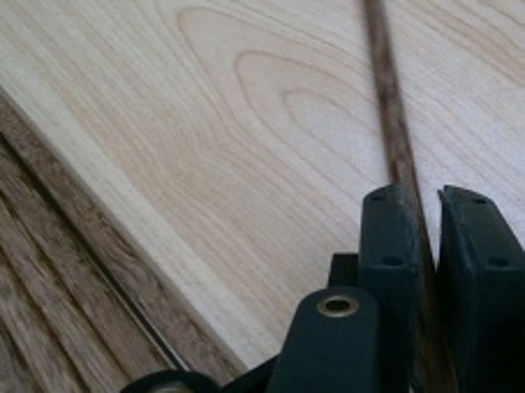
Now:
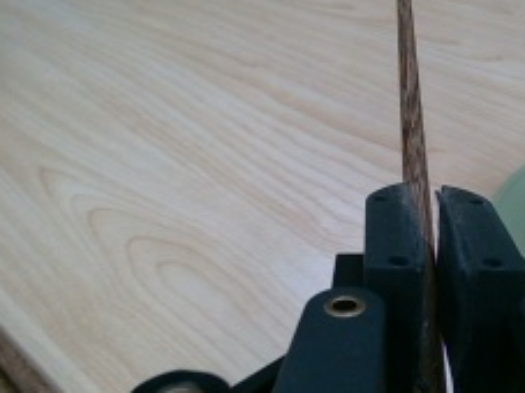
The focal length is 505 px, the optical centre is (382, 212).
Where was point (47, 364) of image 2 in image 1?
[132, 222]
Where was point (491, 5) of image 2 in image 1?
out of view
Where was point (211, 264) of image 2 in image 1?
[362, 99]
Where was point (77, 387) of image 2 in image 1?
[177, 261]
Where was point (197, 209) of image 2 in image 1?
[334, 18]
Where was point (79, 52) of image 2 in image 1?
out of view
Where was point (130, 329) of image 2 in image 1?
[249, 184]
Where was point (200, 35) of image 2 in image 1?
out of view
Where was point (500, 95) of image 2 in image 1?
out of view
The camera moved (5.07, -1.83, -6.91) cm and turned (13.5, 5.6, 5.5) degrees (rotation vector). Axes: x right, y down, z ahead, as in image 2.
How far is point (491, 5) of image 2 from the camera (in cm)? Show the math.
In image 1: out of view, so can't triangulate
Depth ≈ 35.9 cm
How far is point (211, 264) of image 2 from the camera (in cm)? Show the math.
In image 1: (362, 99)
Lens distortion: small
Without the rotation = (362, 99) rotated by (-13.5, -5.6, -5.5) degrees = (308, 224)
Parallax in x = 308 − 211 = 97 px
Pixels from centre = 308 − 382 = -74 px
Depth = (focal length × move right − pixels from centre × move ahead) ÷ parallax = (505 × 5.07 − (-74) × (-6.91)) ÷ 97 = (2560.35 − 511.34) ÷ 97 = 2049.01 ÷ 97 = 21.1 cm
